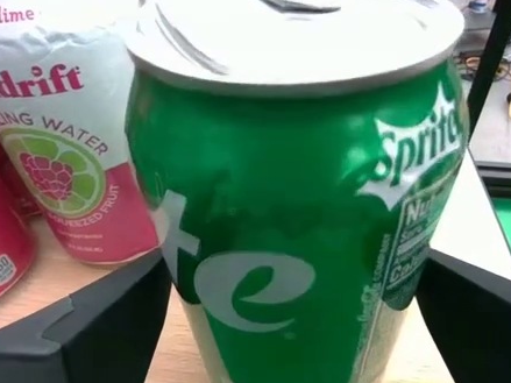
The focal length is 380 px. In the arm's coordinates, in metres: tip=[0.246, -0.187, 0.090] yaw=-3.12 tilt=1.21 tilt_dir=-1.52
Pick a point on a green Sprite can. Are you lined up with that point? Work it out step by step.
Green Sprite can: at (296, 193)
Spot straight below the gripper: (300, 267)
Error right in the image: about -0.002 m
Error up in the image: about -0.025 m, after correcting for the viewing angle (in raw pixels, the point is above the landing spot)
Image right, in the arm's axes = (cos(yaw), sin(yaw)) = (cos(-3.12), sin(-3.12)) = (-1.000, -0.022)
Image up, in the arm's axes = (-sin(yaw), cos(yaw)) = (0.022, -1.000)
Move = error right * image right + error up * image up = -0.002 * (-1.000, -0.022) + (-0.025) * (0.022, -1.000) = (0.001, 0.025) m
Goal = tip + move = (0.246, -0.187) + (0.001, 0.025) = (0.247, -0.162) m
Distance to move = sqrt(0.001^2 + 0.025^2) = 0.025 m
Lined up (within 0.02 m)? 0.025 >= 0.02, so no
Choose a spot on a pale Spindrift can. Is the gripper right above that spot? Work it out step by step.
Pale Spindrift can: at (57, 123)
Spot straight below the gripper: (300, 267)
Error right in the image: about -0.077 m
Error up in the image: about 0.043 m
Image right, in the arm's axes = (cos(yaw), sin(yaw)) = (cos(-3.12), sin(-3.12)) = (-1.000, -0.022)
Image up, in the arm's axes = (-sin(yaw), cos(yaw)) = (0.022, -1.000)
Move = error right * image right + error up * image up = -0.077 * (-1.000, -0.022) + 0.043 * (0.022, -1.000) = (0.078, -0.041) m
Goal = tip + move = (0.246, -0.187) + (0.078, -0.041) = (0.324, -0.228) m
Distance to move = sqrt(0.078^2 + (-0.041)^2) = 0.088 m
Lined up (within 0.02 m)? 0.088 >= 0.02, so no
